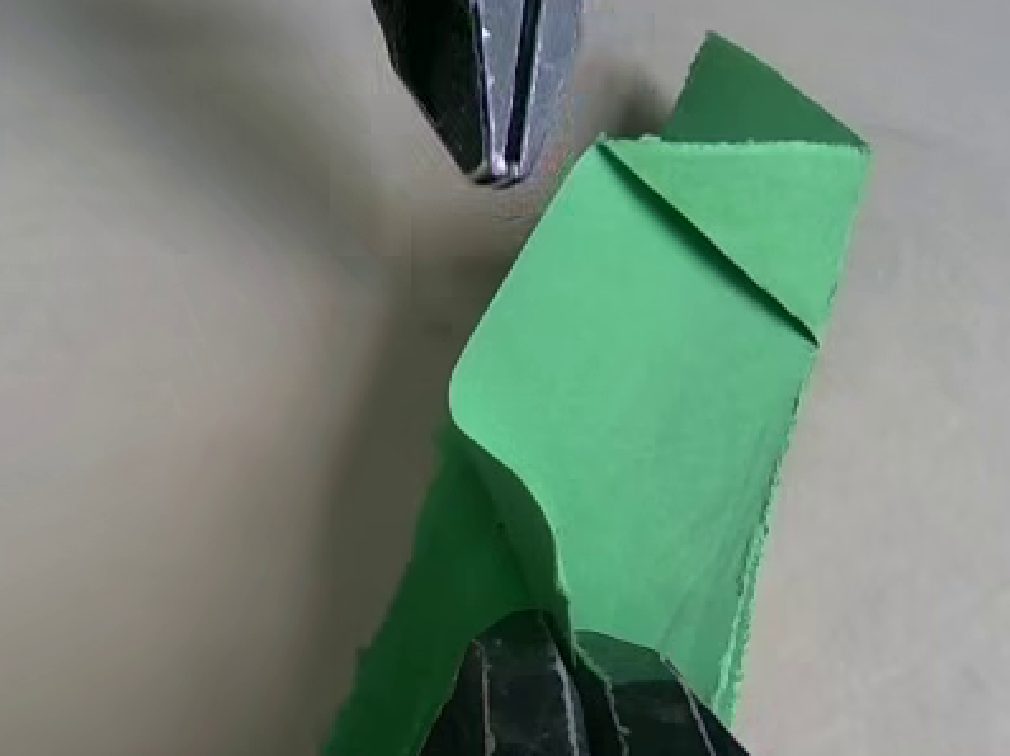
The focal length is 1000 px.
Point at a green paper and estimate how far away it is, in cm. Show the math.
Pixel: (630, 376)
Edge pixels: (452, 378), (772, 486)
Size in the image = √((772 - 452)² + (486 - 378)²) = 338 px
True size ≈ 4.3 cm
Distance from the camera = focal length × true size / size in the image = 1000 × 4.3 / 338 = 12.7 cm
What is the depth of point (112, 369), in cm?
11.6
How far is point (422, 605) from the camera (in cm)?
11.0
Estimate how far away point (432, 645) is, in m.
0.107
